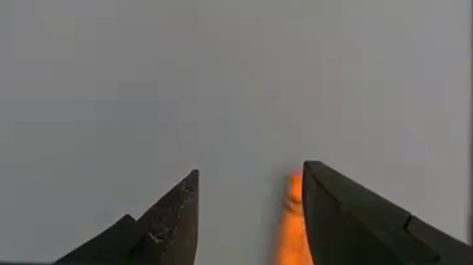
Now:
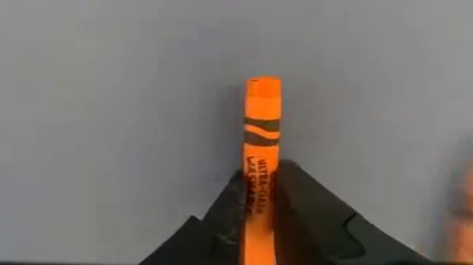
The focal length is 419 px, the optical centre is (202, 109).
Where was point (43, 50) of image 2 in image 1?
out of view
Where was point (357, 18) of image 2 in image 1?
[216, 106]
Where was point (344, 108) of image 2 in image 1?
[215, 171]
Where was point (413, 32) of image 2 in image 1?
[256, 112]
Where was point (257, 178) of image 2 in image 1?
on the gripper
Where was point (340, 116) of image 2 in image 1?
[213, 177]
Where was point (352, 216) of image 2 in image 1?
on the gripper
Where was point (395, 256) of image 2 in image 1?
on the gripper
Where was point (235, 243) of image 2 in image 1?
on the gripper
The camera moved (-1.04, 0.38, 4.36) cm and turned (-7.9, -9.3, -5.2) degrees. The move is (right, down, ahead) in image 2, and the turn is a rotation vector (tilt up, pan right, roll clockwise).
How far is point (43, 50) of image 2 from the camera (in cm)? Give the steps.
In image 1: out of view, so can't triangulate
Estimated depth ≈ 11.0 cm
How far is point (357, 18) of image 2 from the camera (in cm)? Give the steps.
In image 1: (216, 106)
Lens distortion: small
Without the rotation = (216, 106) rotated by (7.9, 9.3, 5.2) degrees = (288, 52)
Disparity in x = 288 − 357 = -69 px
Pixels from centre = 288 − 202 = 86 px
Depth = (focal length × move right − pixels from centre × move ahead) ÷ disparity = (419 × (-1.04) − 86 × 4.36) ÷ (-69) = (-435.76 − 374.96) ÷ (-69) = -810.72 ÷ (-69) = 11.7 cm
